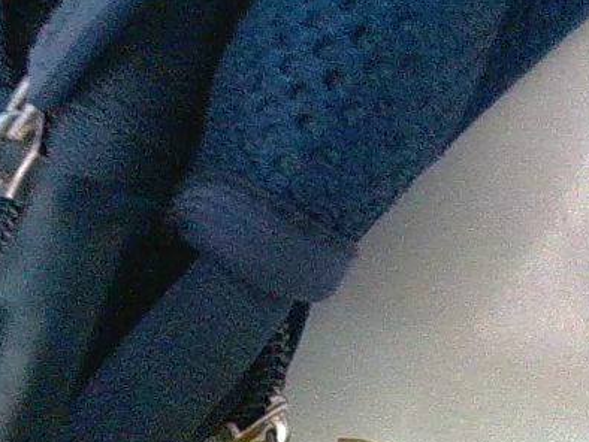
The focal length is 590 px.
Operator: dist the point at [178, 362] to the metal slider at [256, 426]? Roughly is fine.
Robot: 2 centimeters
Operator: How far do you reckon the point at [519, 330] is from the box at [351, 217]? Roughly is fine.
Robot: I can't see the box here.
